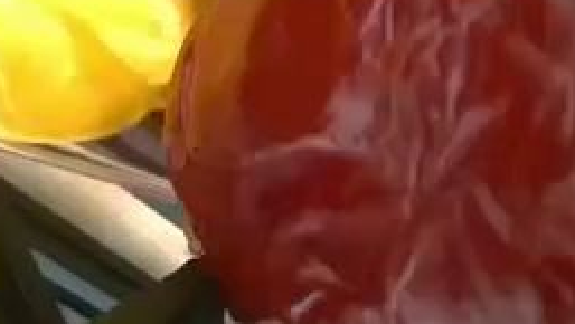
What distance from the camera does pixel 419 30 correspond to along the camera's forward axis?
72 mm

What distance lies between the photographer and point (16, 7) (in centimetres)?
9.5

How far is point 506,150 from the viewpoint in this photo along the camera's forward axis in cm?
7.2

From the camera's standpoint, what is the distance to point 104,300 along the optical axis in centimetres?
23.9

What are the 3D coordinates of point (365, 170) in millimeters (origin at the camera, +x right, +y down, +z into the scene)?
(9, 1, 78)

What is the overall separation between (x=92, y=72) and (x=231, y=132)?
30 millimetres

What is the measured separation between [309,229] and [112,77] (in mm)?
42

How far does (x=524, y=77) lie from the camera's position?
7.0 centimetres

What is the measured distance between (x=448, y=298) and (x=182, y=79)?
0.143ft

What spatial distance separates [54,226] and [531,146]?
19.4 centimetres

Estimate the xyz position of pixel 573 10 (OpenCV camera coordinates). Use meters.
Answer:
(0.028, -0.015, 0.068)

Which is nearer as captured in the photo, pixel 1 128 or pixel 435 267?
pixel 435 267

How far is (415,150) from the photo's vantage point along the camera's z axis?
0.246 ft

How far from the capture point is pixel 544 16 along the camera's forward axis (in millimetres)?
68

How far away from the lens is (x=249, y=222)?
8.7cm

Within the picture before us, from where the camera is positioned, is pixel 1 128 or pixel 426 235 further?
pixel 1 128

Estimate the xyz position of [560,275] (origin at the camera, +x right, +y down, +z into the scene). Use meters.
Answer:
(0.029, 0.012, 0.075)

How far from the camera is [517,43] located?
7.0 cm

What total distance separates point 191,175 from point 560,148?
4.5 centimetres

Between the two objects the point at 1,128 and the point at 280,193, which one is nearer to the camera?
the point at 280,193
